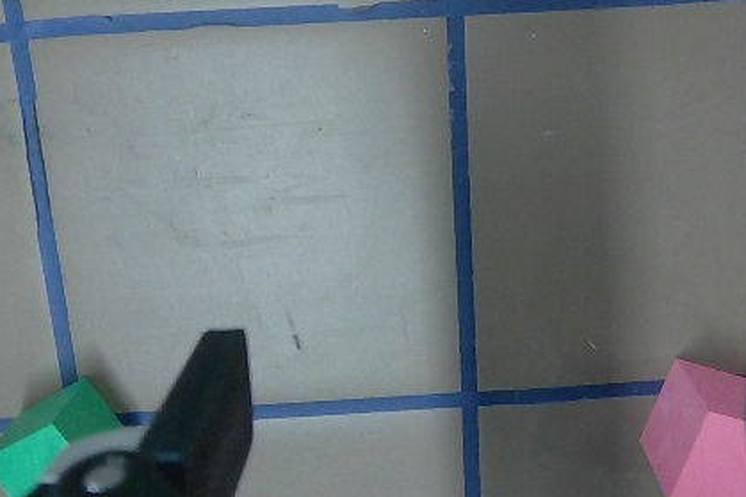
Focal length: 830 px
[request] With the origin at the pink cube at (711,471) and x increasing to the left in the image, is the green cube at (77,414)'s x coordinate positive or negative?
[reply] Positive
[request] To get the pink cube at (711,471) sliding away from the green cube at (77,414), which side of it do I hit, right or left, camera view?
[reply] Left
